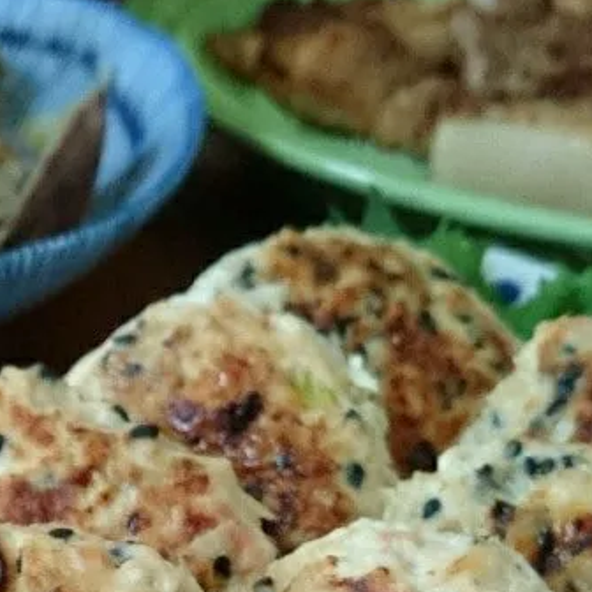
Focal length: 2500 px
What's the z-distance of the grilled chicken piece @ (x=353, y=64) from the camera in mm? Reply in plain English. 523 mm from the camera.
